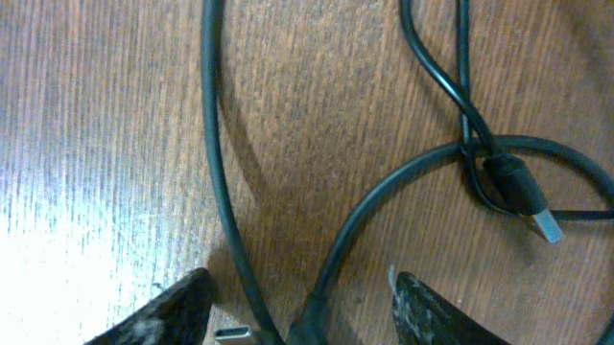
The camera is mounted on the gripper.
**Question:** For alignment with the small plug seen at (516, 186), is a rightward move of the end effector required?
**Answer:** Yep.

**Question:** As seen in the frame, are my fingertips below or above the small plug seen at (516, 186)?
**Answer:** Below.

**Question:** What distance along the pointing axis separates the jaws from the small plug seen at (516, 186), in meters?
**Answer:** 0.007 meters.

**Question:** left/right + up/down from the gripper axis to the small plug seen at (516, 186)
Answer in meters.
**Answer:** 0.061 meters to the right, then 0.031 meters up.

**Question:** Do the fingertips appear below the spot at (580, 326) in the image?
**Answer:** Nope.

